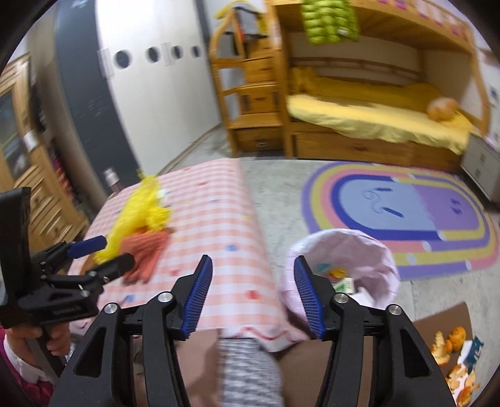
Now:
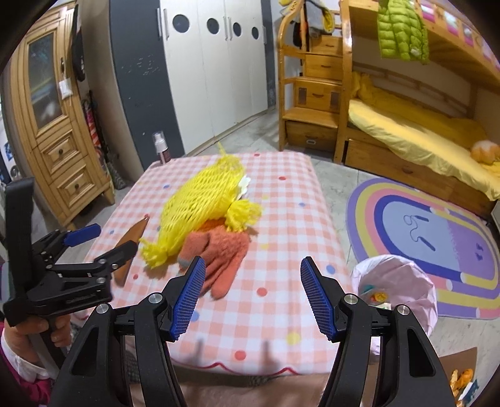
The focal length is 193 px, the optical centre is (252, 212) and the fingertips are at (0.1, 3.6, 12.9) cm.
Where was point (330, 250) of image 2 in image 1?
[235, 233]
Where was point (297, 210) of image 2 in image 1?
[209, 206]
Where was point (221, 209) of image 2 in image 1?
[143, 217]
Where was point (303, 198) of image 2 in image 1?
[217, 195]
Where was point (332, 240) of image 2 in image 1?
[238, 224]
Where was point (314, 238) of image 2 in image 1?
[221, 225]
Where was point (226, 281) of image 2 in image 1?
[148, 269]
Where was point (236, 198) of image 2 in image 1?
[155, 207]
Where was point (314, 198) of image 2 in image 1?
[228, 193]
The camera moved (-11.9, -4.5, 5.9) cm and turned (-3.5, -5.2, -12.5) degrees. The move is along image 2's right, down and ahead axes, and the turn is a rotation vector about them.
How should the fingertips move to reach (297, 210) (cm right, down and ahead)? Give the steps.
Same point in image 1: (209, 206)
Lens distortion: small
With the camera's turn undone = (209, 206) rotated by (3.5, 5.2, 12.5) degrees = (230, 187)
Shift in x = 230 - 297 = -67 px
Pixels from centre = 230 - 252 = -22 px
Depth = (focal length * move right - pixels from centre * move ahead) / shift = (193 * (-11.9) - (-22) * 5.9) / (-67) = (-2296.7 - (-129.8)) / (-67) = -2166.9 / (-67) = 32.3 cm
Right of the camera ~ 7.6 cm
Down from the camera ~ -0.5 cm
Offset = (right, down, depth) - fingertips = (7.6, -0.5, 32.3) - (0.1, 3.6, 12.9) = (7.5, -4.1, 19.4) cm
If I closed now, would that point be between the fingertips? no
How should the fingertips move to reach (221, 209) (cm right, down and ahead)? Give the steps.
Same point in image 1: (143, 217)
Lens distortion: too large to triangulate
Depth by eye ~ 26.9 cm
Right of the camera = (x - centre x) * depth / focal length = (221 - 252) * 26.9 / 193 = -4.3 cm
Down from the camera = (y - centre y) * depth / focal length = (209 - 212) * 26.9 / 193 = -0.4 cm
Offset = (right, down, depth) - fingertips = (-4.3, -0.4, 26.9) - (0.1, 3.6, 12.9) = (-4.4, -4.0, 14.0) cm
If I closed now, would that point be between the fingertips? no
